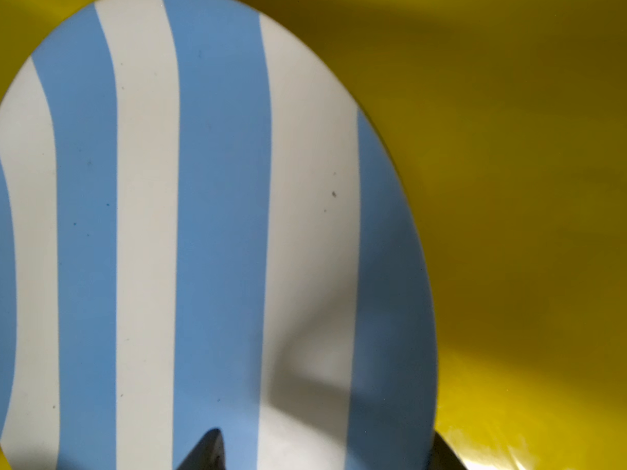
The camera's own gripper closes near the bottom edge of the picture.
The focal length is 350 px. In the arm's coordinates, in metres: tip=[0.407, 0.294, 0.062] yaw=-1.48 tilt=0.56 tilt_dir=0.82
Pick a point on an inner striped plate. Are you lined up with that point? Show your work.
Inner striped plate: at (198, 284)
Going straight down, the gripper lands at: (322, 445)
Gap right in the image ≈ -0.043 m
Gap up in the image ≈ 0.039 m
Image right, in the arm's axes = (cos(yaw), sin(yaw)) = (cos(-1.48), sin(-1.48)) = (0.091, -0.996)
Image up, in the arm's axes = (-sin(yaw), cos(yaw)) = (0.996, 0.091)
Move = gap right · image right + gap up · image up = -0.043 · (0.091, -0.996) + 0.039 · (0.996, 0.091) = (0.035, 0.046) m
Target = tip + move = (0.407, 0.294) + (0.035, 0.046) = (0.442, 0.340) m
Distance to move = √(0.035² + 0.046²) = 0.058 m
Lined up (within 0.02 m)? 0.058 ≥ 0.02, so no
